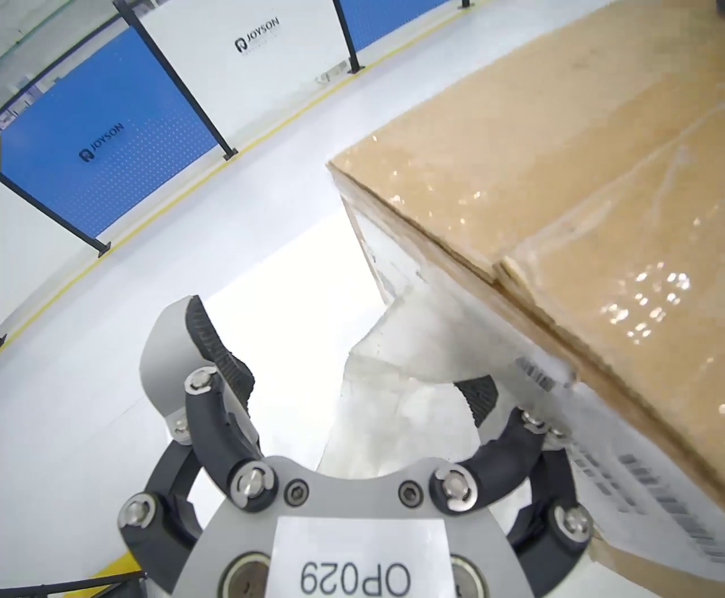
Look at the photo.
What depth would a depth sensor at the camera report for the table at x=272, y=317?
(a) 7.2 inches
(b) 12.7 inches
(b) 12.7 inches
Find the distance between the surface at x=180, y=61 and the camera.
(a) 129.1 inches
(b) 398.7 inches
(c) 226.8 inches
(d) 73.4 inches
(d) 73.4 inches
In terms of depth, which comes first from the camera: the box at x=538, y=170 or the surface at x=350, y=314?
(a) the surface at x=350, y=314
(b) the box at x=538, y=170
(b) the box at x=538, y=170
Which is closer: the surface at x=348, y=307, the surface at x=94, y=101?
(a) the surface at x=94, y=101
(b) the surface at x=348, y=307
(b) the surface at x=348, y=307
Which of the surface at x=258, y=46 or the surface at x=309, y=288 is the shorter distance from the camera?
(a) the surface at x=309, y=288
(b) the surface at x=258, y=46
(a) the surface at x=309, y=288
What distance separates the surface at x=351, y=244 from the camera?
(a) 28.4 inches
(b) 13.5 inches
(b) 13.5 inches
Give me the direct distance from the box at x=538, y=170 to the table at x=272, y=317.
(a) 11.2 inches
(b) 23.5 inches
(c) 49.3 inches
(a) 11.2 inches
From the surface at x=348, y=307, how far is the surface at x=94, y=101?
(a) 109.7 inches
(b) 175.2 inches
(a) 109.7 inches
